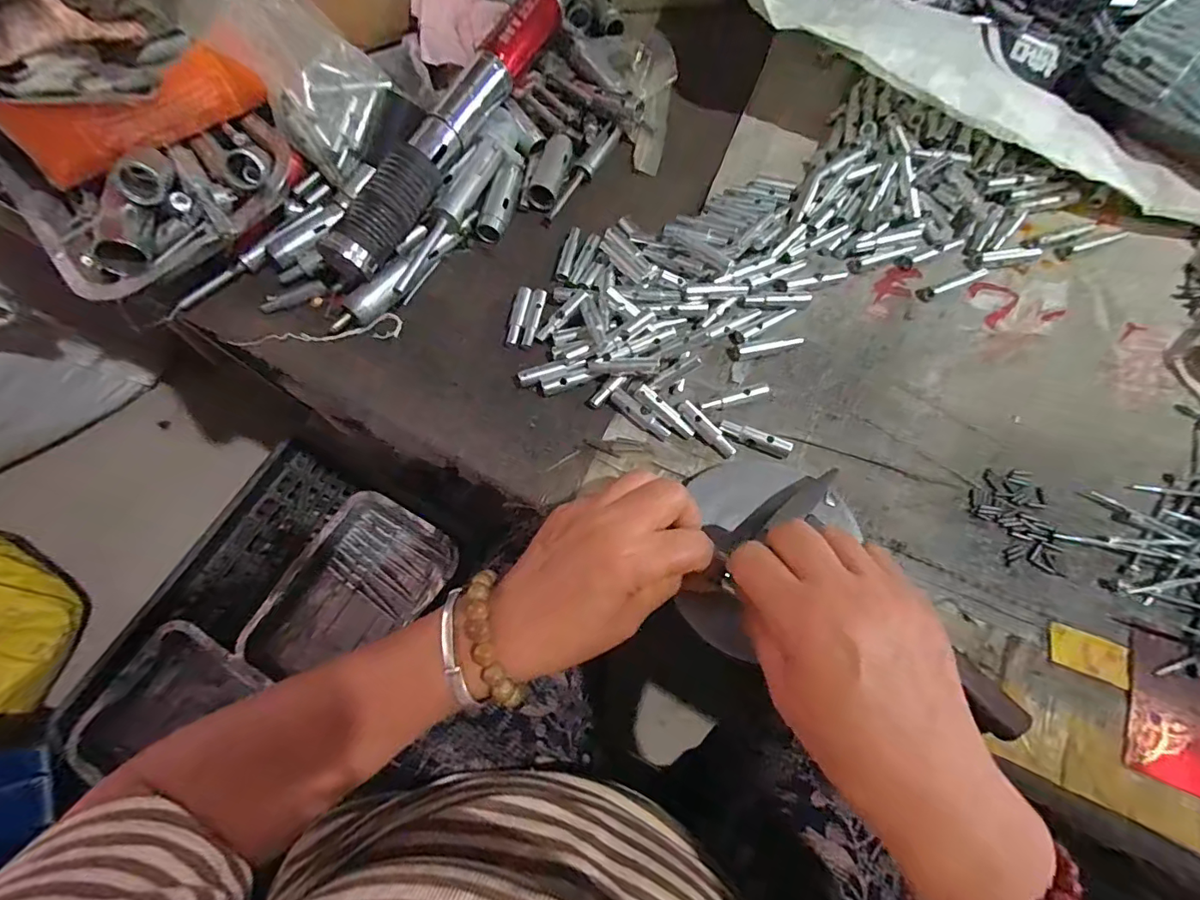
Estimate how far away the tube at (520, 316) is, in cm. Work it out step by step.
Edges: (525, 286), (509, 345)
Physical size ~ 4.8 cm
Apparent size = sqrt((525 - 509)**2 + (345 - 286)**2) = 61 px
Focal length ~ 510 px
Distance from the camera = focal length * physical size / apparent size = 510 * 4.8 / 61 = 40.1 cm
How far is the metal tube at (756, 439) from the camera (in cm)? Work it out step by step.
Edges: (718, 423), (792, 451)
Physical size ~ 5.5 cm
Apparent size = sqrt((792 - 718)**2 + (451 - 423)**2) = 79 px
Distance from the camera = focal length * physical size / apparent size = 510 * 5.5 / 79 = 35.5 cm
